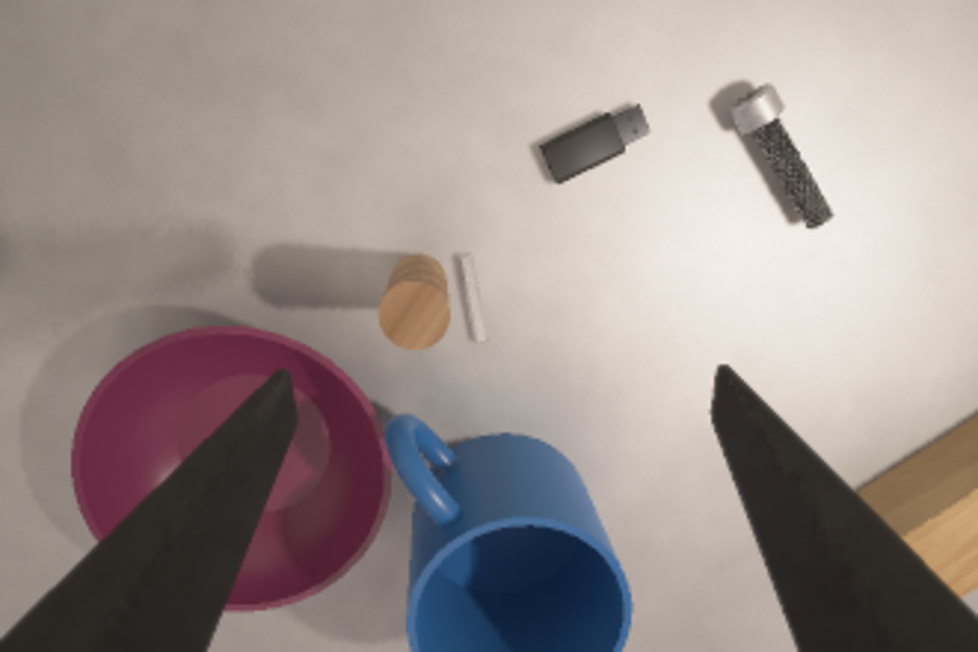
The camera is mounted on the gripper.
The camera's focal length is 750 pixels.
I need the approach-axis distance from the fingertips to the mug at (505, 573). 11.9 cm
In gripper-forward terms, how far away is the cylinder at (416, 303) from the tips? 8.6 cm
How far must the fingertips go to be at the driver bit at (472, 297)? 15.1 cm
How far off is the bolt at (780, 152) from the fingertips in each gripper direction? right by 10.6 cm, up by 1.3 cm, forward by 15.9 cm
From fingertips to the bowl at (188, 401), what's the distance? 19.5 cm
